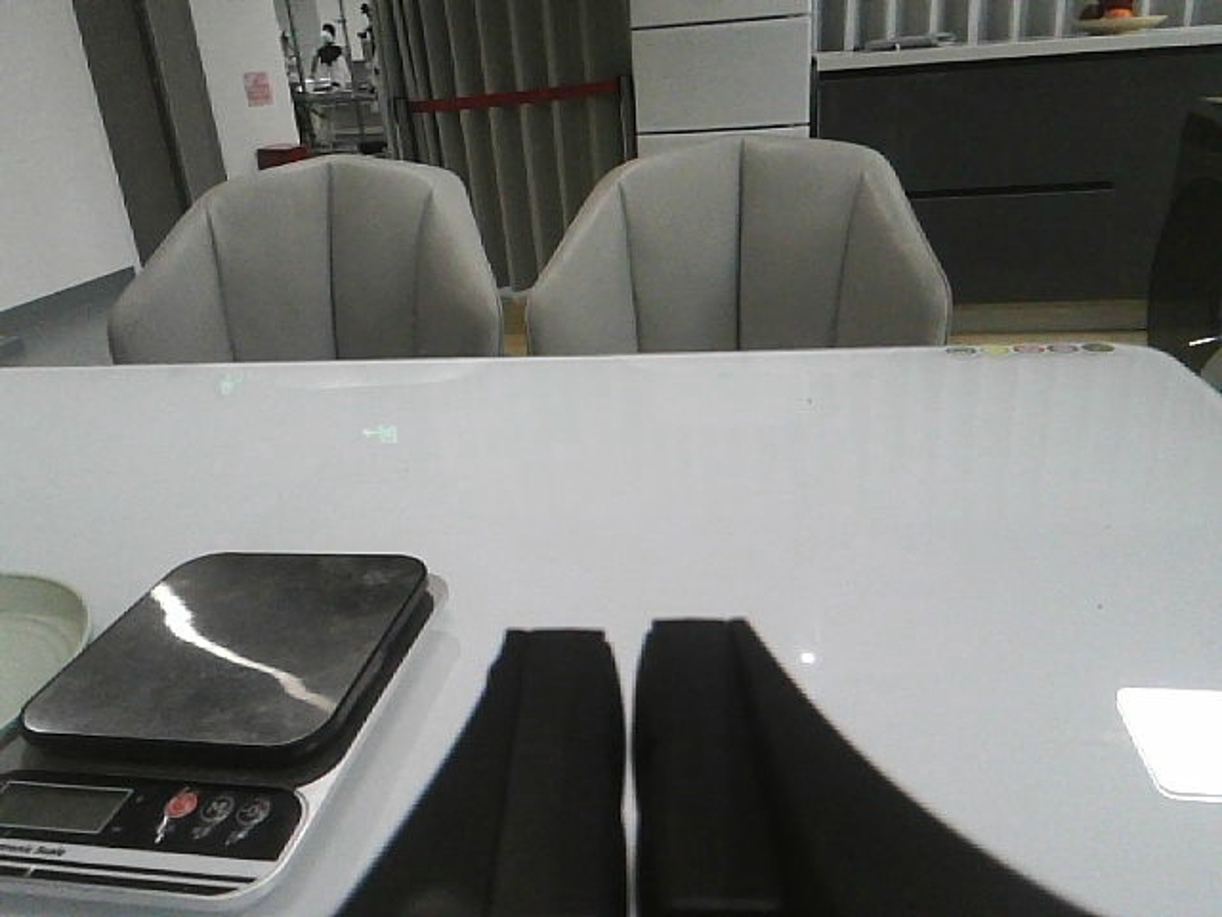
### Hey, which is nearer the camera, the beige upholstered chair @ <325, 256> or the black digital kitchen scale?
the black digital kitchen scale

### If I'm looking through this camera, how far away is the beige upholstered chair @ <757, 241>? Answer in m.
about 1.162 metres

